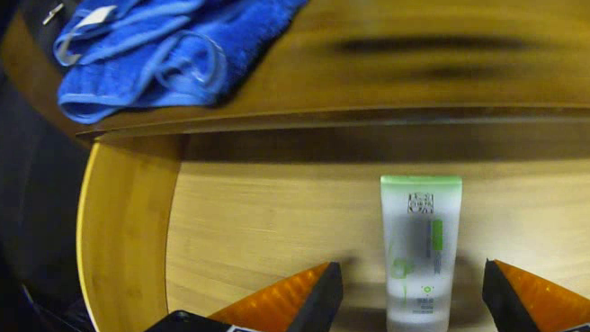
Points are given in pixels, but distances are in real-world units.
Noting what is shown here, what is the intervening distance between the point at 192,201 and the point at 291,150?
0.401ft

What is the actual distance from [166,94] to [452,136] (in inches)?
7.81

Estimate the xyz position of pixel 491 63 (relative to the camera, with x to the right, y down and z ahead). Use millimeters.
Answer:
(70, -45, 85)

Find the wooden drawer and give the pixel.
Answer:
[128,241]

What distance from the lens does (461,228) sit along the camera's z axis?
17.3 centimetres

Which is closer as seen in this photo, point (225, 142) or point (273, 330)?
point (273, 330)

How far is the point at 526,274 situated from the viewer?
9.3 cm

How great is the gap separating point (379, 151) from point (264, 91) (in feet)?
0.41

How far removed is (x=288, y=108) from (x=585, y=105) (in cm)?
11.2

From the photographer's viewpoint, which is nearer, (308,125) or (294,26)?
(308,125)

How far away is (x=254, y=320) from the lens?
0.10m

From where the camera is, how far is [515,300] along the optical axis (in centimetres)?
7.8

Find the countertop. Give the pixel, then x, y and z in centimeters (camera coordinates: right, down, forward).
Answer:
(478, 51), at (6.7, -5.2, 9.0)

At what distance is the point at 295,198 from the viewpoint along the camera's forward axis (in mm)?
238

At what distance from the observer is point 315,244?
0.22 metres

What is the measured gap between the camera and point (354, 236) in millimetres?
206

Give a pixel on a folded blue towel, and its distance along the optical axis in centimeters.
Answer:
(190, 16), 11.2 centimeters

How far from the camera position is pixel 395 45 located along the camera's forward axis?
0.352ft

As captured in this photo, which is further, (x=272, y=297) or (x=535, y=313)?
(x=272, y=297)

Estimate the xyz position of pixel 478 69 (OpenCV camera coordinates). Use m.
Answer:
(0.064, -0.041, 0.086)
